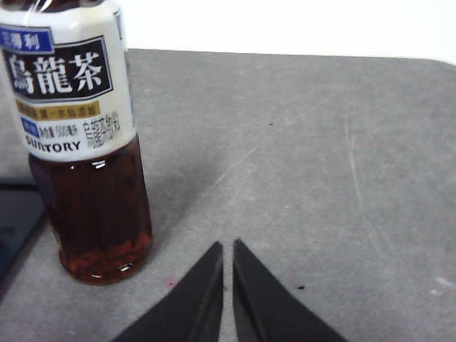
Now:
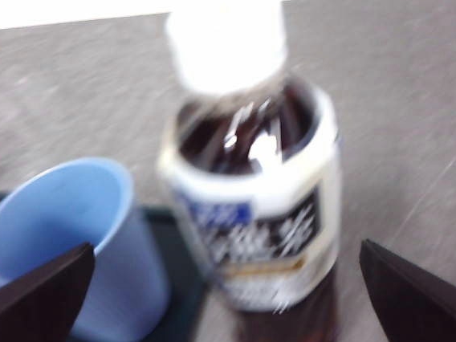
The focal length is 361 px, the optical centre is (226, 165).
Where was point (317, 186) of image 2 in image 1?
[101, 39]
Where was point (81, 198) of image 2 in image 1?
out of view
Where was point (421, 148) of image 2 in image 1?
[233, 141]
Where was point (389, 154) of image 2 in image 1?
[211, 144]
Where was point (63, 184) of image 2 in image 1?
out of view
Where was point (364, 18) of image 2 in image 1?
[205, 67]
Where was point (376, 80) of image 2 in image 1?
[208, 102]
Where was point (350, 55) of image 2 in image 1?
[191, 87]
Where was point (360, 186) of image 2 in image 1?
[186, 163]
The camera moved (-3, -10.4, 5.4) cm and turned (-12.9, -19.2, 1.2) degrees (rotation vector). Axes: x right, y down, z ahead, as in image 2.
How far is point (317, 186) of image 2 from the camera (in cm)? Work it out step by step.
In image 1: (101, 39)
Lens distortion: small
With the camera's turn undone = (101, 39) rotated by (12.9, 19.2, -1.2) degrees = (217, -49)
Shift in y = -49 - 186 = -235 px
Pixels from centre = -49 - 165 = -214 px
Depth = (focal length × move down - pixels from centre × move ahead) / shift = (361 × (-10.4) - (-214) × 5.4) / (-235) = (-3754.4 - (-1155.6)) / (-235) = -2598.8 / (-235) = 11.1 cm
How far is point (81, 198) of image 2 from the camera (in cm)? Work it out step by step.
In image 1: out of view, so can't triangulate
Estimated depth ≈ 23.7 cm
